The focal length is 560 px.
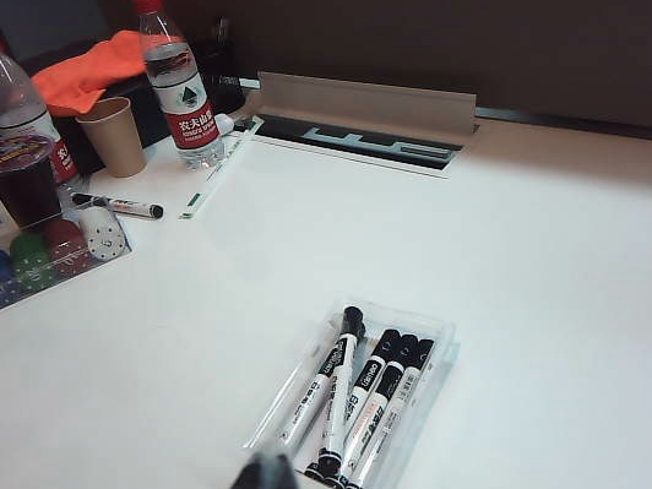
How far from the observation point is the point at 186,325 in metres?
0.54

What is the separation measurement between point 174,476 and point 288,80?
0.63m

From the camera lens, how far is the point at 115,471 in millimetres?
422

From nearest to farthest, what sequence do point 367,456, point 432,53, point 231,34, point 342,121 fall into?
point 367,456 < point 432,53 < point 342,121 < point 231,34

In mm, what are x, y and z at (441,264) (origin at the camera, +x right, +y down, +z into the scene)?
(114, 19, 549)

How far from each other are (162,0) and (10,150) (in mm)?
460

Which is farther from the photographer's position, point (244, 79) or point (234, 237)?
point (244, 79)

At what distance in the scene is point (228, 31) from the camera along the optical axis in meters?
0.92

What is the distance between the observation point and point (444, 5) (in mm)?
689

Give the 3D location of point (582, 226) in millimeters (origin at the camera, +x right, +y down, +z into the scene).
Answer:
(257, -18, 562)

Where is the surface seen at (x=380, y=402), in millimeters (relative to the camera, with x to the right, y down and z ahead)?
(41, 118, 414)

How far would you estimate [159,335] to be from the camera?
0.53 metres

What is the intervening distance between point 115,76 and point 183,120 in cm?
17.6

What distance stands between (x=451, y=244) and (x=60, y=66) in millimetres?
656

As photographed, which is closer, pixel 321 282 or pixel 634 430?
pixel 634 430

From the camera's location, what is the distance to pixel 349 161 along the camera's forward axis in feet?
2.42

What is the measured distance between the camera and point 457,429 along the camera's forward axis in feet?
1.33

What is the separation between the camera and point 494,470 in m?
0.38

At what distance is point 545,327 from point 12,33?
195.7 cm

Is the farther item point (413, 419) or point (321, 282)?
point (321, 282)

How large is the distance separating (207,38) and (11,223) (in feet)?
1.46

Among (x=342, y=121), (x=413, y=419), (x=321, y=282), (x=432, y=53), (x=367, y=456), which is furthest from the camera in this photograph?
(x=342, y=121)

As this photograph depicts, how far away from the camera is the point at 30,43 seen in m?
1.86
